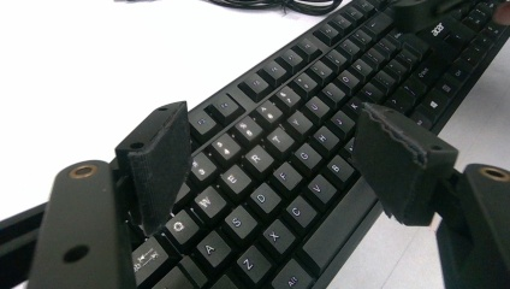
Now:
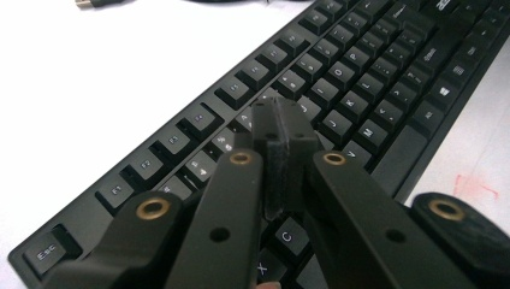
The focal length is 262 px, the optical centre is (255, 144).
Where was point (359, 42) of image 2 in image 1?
[364, 56]
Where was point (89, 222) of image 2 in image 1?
hidden
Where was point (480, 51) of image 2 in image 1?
[465, 73]
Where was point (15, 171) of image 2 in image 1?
[51, 138]
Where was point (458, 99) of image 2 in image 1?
[445, 112]
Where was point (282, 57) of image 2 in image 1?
[298, 61]
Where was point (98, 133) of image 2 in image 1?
[128, 111]
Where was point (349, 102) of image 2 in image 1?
[353, 106]
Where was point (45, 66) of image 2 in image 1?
[80, 48]
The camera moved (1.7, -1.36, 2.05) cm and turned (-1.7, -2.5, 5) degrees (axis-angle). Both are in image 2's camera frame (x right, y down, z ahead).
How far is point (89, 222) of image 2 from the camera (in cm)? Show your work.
In image 1: hidden, so can't triangulate
Estimated depth ≈ 12.5 cm
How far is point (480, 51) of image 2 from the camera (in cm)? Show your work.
In image 1: (465, 73)
Lens distortion: small
Without the rotation = (465, 73) rotated by (1.7, 2.5, -5) degrees = (479, 42)
Shift in y = 42 - 51 = -9 px, too small to triangulate
Estimated depth ≈ 18.2 cm
